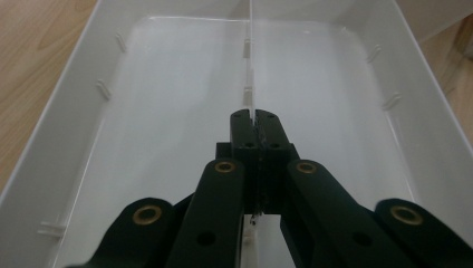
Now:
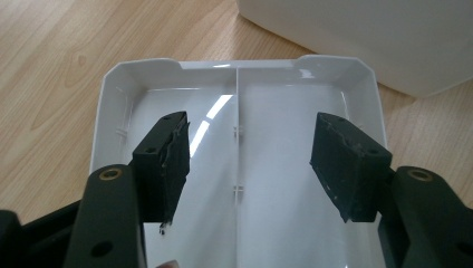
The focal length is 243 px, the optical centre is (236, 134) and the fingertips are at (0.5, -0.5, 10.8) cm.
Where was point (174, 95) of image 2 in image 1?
[174, 26]
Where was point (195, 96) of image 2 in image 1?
[197, 29]
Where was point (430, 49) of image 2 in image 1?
out of view
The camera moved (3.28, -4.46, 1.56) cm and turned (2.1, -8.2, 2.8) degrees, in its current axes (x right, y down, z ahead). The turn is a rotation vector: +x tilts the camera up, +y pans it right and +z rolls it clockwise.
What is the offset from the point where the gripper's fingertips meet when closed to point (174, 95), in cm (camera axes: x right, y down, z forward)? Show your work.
Same point in image 1: (174, 26)
Lens distortion: small
With the camera's turn undone = (174, 26) rotated by (-2.1, 8.2, -2.8) degrees = (206, 41)
Parallax in y = 41 - 95 = -54 px
Pixels from centre = 41 - 134 = -93 px
Depth = (focal length * move down - pixels from centre * move ahead) / parallax = (243 * (-4.46) - (-93) * 1.56) / (-54) = (-1083.78 - (-145.08)) / (-54) = -938.7 / (-54) = 17.4 cm
Right of the camera = (x - centre x) * depth / focal length = (174 - 236) * 17.4 / 243 = -4.4 cm
Down from the camera = (y - centre y) * depth / focal length = (95 - 134) * 17.4 / 243 = -2.8 cm
Offset = (right, down, depth) - fingertips = (-4.4, -2.8, 17.4) - (0.5, -0.5, 10.8) = (-4.9, -2.3, 6.6) cm
Would the fingertips close on that exact spot? no
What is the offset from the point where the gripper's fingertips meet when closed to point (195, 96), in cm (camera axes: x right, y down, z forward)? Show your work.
Same point in image 1: (197, 29)
Lens distortion: small
With the camera's turn undone = (197, 29) rotated by (-2.1, 8.2, -2.8) degrees = (228, 42)
Parallax in y = 42 - 96 = -54 px
Pixels from centre = 42 - 134 = -92 px
Depth = (focal length * move down - pixels from centre * move ahead) / parallax = (243 * (-4.46) - (-92) * 1.56) / (-54) = (-1083.78 - (-143.52)) / (-54) = -940.26 / (-54) = 17.4 cm
Right of the camera = (x - centre x) * depth / focal length = (195 - 236) * 17.4 / 243 = -2.9 cm
Down from the camera = (y - centre y) * depth / focal length = (96 - 134) * 17.4 / 243 = -2.7 cm
Offset = (right, down, depth) - fingertips = (-2.9, -2.7, 17.4) - (0.5, -0.5, 10.8) = (-3.4, -2.2, 6.6) cm
Would the fingertips close on that exact spot? no
